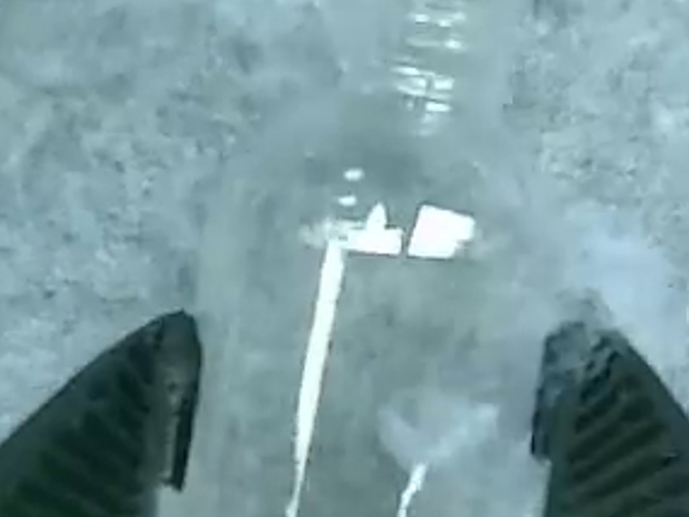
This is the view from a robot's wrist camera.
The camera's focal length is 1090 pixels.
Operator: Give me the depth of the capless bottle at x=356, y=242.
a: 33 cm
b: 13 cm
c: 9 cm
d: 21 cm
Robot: b
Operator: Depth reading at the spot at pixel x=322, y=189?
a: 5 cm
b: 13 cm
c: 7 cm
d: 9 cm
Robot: b
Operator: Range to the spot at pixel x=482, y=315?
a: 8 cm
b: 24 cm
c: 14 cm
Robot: c
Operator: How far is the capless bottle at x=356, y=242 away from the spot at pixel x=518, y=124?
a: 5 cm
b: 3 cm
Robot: b
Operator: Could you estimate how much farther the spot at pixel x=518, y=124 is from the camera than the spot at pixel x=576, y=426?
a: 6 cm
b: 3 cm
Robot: b
